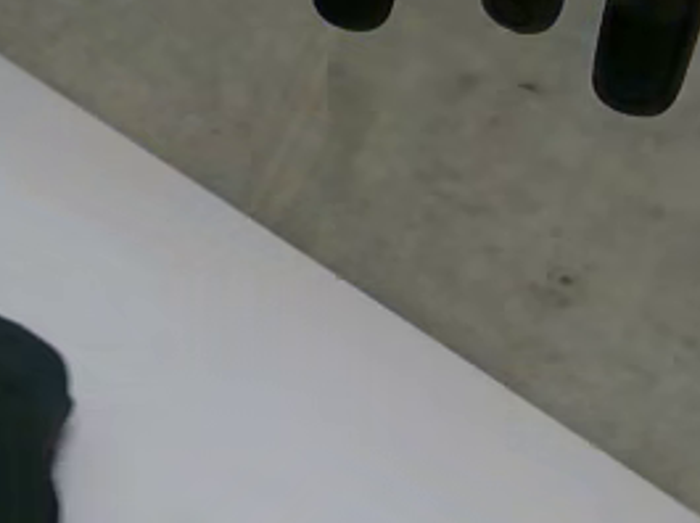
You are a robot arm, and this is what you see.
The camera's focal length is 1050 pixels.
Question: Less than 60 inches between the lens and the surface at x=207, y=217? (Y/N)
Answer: Y.

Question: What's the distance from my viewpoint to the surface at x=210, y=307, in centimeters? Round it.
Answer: About 54 centimeters.

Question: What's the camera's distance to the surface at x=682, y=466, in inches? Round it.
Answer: About 25 inches.

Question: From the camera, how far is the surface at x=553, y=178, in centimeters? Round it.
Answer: About 65 centimeters.

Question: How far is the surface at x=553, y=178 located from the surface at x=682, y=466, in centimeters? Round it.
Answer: About 19 centimeters.

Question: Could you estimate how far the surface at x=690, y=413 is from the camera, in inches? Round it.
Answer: About 25 inches.

